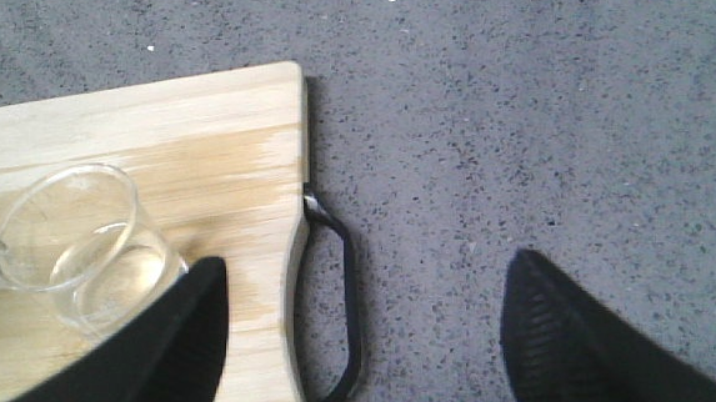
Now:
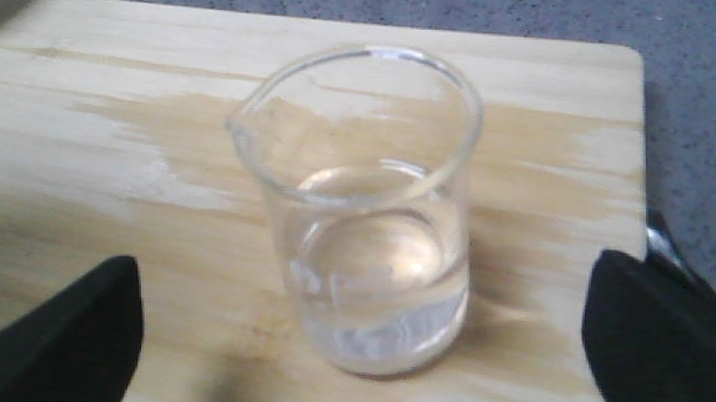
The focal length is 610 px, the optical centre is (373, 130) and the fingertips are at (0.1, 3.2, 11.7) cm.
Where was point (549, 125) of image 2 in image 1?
[241, 142]
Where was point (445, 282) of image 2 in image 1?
[161, 283]
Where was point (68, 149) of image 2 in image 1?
out of view
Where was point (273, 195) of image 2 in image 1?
[32, 292]
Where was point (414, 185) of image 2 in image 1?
[120, 238]
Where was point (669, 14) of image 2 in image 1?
[331, 11]
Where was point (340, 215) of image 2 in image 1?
[86, 279]
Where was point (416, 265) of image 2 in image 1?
[152, 276]
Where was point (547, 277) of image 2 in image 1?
[243, 252]
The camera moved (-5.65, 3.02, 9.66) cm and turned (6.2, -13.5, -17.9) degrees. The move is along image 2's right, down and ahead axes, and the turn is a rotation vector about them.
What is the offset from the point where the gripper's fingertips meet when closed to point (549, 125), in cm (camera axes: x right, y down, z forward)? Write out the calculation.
Same point in image 1: (241, 142)
Lens distortion: small
With the camera's turn undone = (241, 142) rotated by (-6.2, 13.5, 17.9) degrees = (377, 188)
Disparity in x = 377 − 549 = -172 px
Pixels from centre = 377 − 373 = 4 px
Depth = (focal length × move right − pixels from centre × move ahead) ÷ disparity = (610 × (-5.65) − 4 × 9.66) ÷ (-172) = (-3446.5 − 38.64) ÷ (-172) = -3485.14 ÷ (-172) = 20.3 cm
Right of the camera = (x − centre x) × depth ÷ focal length = (549 − 373) × 20.3 ÷ 610 = 5.9 cm
Down from the camera = (y − centre y) × depth ÷ focal length = (125 − 130) × 20.3 ÷ 610 = -0.2 cm
Offset = (right, down, depth) − fingertips = (5.9, -0.2, 20.3) − (0.1, 3.2, 11.7) = (5.8, -3.4, 8.6) cm
Is that point where the fingertips would close? no
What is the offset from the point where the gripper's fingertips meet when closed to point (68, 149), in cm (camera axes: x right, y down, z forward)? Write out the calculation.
Same point in image 1: out of view, so can't triangulate
Depth ≈ 21.7 cm
Right of the camera ≈ -10.7 cm
Down from the camera ≈ 0.7 cm
Offset = (right, down, depth) − fingertips = (-10.7, 0.7, 21.7) − (0.1, 3.2, 11.7) = (-10.8, -2.5, 10.0) cm
Is that point where the fingertips would close? no
